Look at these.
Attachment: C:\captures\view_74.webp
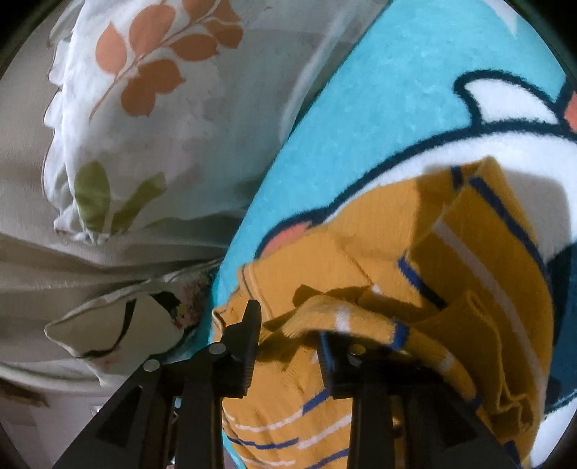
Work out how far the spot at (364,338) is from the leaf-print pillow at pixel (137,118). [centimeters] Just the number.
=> 16.0
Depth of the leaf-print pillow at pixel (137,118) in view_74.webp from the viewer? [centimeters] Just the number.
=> 9.1
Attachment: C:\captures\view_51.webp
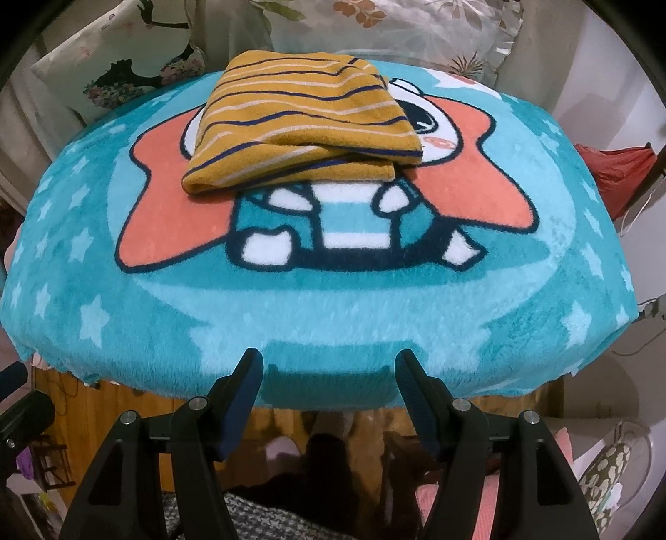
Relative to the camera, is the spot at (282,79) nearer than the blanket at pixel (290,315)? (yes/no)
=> no
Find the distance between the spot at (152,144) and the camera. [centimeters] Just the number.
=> 25.1
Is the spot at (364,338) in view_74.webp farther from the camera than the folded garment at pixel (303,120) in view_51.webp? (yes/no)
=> no
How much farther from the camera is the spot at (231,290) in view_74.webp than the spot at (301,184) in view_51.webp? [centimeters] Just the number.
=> 5.0
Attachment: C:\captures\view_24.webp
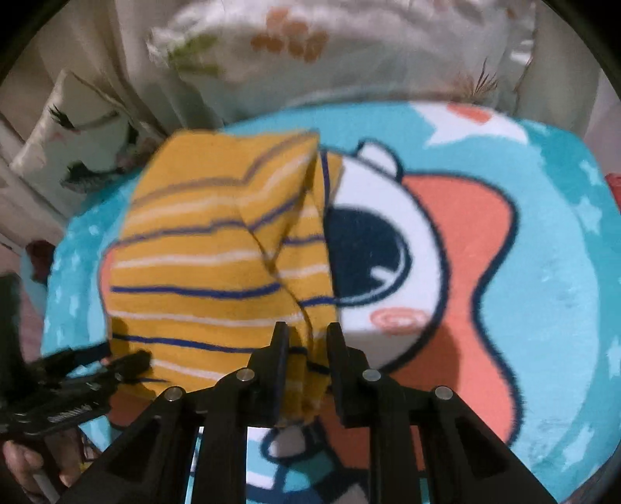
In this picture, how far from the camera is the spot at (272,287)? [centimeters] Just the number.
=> 15.6
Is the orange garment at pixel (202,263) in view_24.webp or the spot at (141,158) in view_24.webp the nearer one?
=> orange garment at pixel (202,263) in view_24.webp
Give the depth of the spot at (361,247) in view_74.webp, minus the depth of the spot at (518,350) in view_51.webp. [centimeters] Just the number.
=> -6.0
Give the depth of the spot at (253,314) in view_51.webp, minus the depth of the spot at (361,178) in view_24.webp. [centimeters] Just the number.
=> -4.7
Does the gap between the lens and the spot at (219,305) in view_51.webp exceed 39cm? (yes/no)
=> no
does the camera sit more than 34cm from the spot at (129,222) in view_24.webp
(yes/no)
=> no
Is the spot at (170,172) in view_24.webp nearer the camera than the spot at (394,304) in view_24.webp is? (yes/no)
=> no
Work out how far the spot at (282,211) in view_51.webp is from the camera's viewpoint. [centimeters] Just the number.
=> 20.2
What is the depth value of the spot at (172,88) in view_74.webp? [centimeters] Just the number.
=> 8.7
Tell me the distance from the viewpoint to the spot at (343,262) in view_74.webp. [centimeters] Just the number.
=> 11.7
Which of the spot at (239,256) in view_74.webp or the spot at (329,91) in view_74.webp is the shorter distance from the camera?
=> spot at (329,91) in view_74.webp
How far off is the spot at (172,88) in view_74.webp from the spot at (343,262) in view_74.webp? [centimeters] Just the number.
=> 13.7
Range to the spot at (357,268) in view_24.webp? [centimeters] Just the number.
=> 18.9
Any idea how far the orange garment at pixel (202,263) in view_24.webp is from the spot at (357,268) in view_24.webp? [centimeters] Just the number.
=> 12.0
